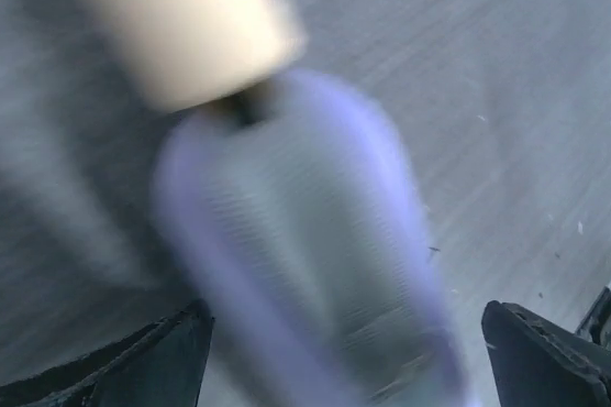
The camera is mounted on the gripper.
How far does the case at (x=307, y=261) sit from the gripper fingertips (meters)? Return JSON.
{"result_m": 0.038}

